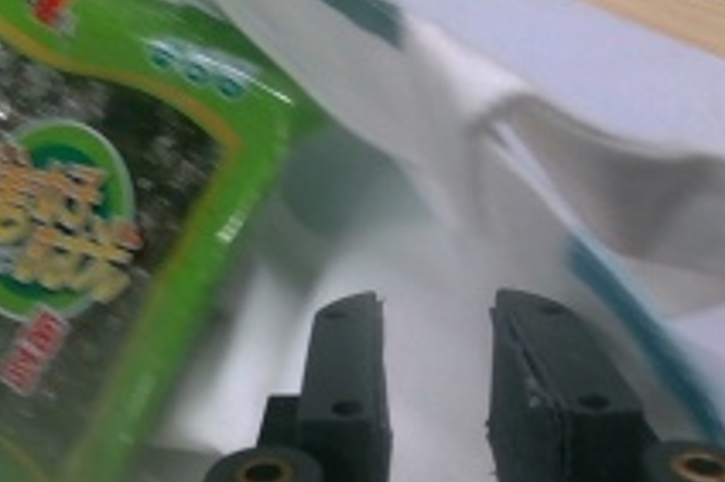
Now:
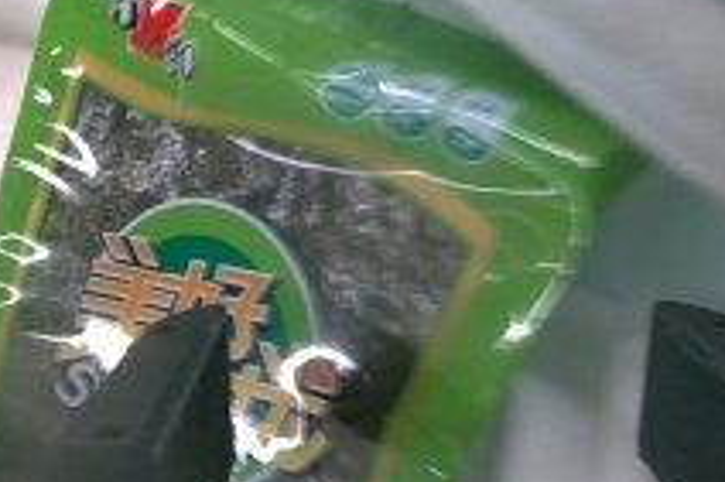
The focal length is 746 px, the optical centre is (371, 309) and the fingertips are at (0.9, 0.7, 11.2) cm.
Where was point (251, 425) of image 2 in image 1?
[78, 272]
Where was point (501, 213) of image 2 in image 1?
[245, 135]
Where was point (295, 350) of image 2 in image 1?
[116, 221]
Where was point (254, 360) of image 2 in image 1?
[87, 228]
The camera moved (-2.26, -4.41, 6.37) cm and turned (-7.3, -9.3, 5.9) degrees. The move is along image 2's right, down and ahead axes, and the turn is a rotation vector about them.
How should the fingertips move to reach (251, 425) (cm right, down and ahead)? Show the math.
Same point in image 1: (78, 272)
Lens distortion: small
With the camera's turn undone = (78, 272) rotated by (7.3, 9.3, -5.9) degrees = (201, 203)
Disparity in y = 203 − 425 = -222 px
Pixels from centre = 203 − 309 = -106 px
Depth = (focal length × move down − pixels from centre × move ahead) ÷ disparity = (746 × (-4.41) − (-106) × 6.37) ÷ (-222) = (-3289.86 − (-675.22)) ÷ (-222) = -2614.64 ÷ (-222) = 11.8 cm
Right of the camera = (x − centre x) × depth ÷ focal length = (251 − 371) × 11.8 ÷ 746 = -1.9 cm
Down from the camera = (y − centre y) × depth ÷ focal length = (425 − 309) × 11.8 ÷ 746 = 1.8 cm
Offset = (right, down, depth) − fingertips = (-1.9, 1.8, 11.8) − (0.9, 0.7, 11.2) = (-2.8, 1.1, 0.6) cm
Would the fingertips close on that exact spot? maybe
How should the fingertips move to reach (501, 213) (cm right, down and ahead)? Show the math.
Same point in image 1: (245, 135)
Lens distortion: small
With the camera's turn undone = (245, 135) rotated by (7.3, 9.3, -5.9) degrees = (342, 43)
Disparity in y = 43 − 213 = -170 px
Pixels from centre = 43 − 309 = -266 px
Depth = (focal length × move down − pixels from centre × move ahead) ÷ disparity = (746 × (-4.41) − (-266) × 6.37) ÷ (-170) = (-3289.86 − (-1694.42)) ÷ (-170) = -1595.44 ÷ (-170) = 9.4 cm
Right of the camera = (x − centre x) × depth ÷ focal length = (501 − 371) × 9.4 ÷ 746 = 1.6 cm
Down from the camera = (y − centre y) × depth ÷ focal length = (213 − 309) × 9.4 ÷ 746 = -1.2 cm
Offset = (right, down, depth) − fingertips = (1.6, -1.2, 9.4) − (0.9, 0.7, 11.2) = (0.7, -1.9, -1.8) cm
Would the fingertips close on that exact spot? no
